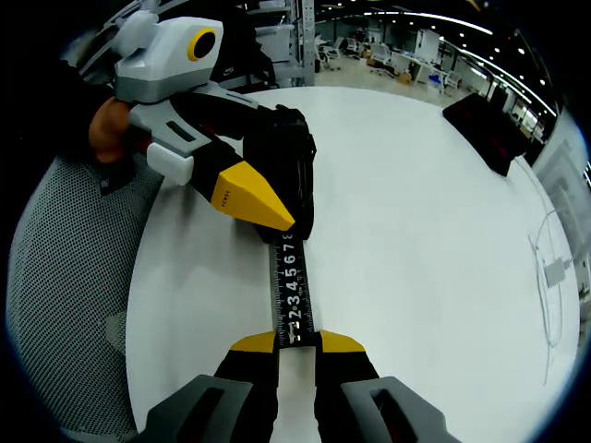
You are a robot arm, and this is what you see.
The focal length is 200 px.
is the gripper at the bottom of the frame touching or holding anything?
Its yellow-tipped fingers are at the near end of the black numbered strip, but I can't tell for sure if they're gripping it.

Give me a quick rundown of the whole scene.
A white table with a black numbered measuring strip lying on it, seen through a wide-angle lens. A grey and black hand-held device with a yellow tip is over the far end of the strip, with a person's hand at the left. Behind the table there's an office-like space with chairs, desks and ceiling lights.

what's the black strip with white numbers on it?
A ruler or measuring tape

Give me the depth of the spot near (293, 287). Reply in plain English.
Relative to the camera, the spot near (293, 287) sits at a depth of 0.118 m.

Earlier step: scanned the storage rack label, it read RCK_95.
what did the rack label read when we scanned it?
The rack label read RCK_95.

